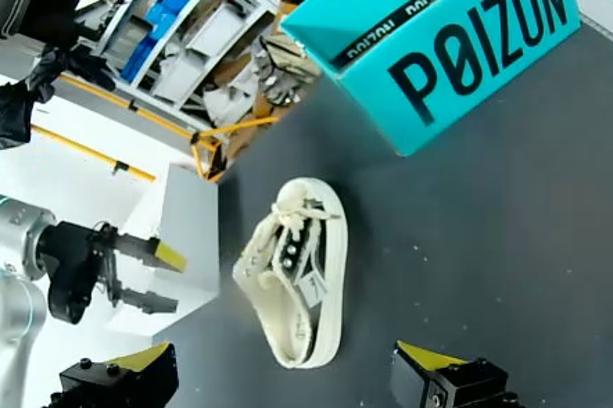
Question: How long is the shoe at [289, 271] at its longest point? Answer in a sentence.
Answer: The length of the shoe at [289, 271] is about 24.4 centimetres.

